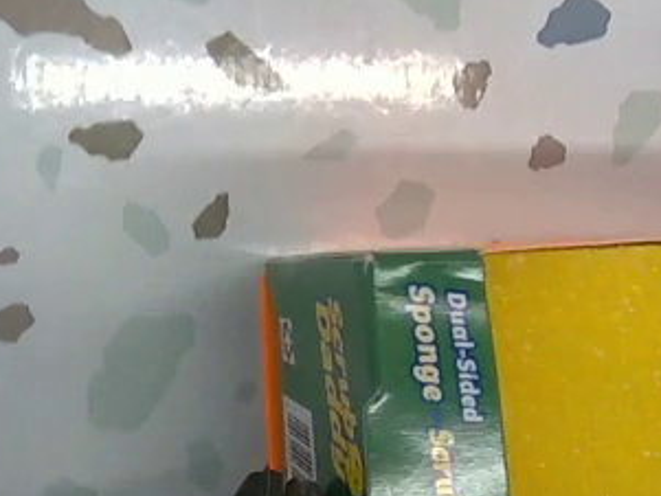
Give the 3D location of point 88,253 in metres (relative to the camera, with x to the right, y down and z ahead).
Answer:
(-0.047, 0.001, 0.166)

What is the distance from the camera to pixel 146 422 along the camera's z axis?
0.17 metres

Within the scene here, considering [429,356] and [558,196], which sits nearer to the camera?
[429,356]

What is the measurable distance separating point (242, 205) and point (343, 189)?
0.02 metres

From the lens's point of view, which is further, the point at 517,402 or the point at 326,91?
the point at 326,91

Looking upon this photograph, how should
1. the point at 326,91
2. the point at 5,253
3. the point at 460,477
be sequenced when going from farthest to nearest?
the point at 326,91 → the point at 5,253 → the point at 460,477

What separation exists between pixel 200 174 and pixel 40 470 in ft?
0.22

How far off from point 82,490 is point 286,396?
0.05m

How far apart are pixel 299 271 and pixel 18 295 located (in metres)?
0.06

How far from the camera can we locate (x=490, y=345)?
0.391ft

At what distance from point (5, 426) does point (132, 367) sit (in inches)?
1.04

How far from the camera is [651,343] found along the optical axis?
12.7 cm

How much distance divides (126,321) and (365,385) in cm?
6.9

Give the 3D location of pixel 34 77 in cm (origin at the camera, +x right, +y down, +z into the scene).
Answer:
(-5.5, -3.1, 16.2)

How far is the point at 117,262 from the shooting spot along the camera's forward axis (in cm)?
16.8

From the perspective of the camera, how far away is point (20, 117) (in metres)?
0.16

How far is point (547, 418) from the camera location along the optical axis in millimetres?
122

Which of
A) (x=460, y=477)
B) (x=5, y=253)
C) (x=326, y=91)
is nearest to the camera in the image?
(x=460, y=477)

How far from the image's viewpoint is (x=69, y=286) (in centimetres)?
16.5

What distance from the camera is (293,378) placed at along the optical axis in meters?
0.15

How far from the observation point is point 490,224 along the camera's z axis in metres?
0.19

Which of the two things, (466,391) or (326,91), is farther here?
(326,91)

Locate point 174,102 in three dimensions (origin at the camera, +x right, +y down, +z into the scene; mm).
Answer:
(-30, -28, 171)
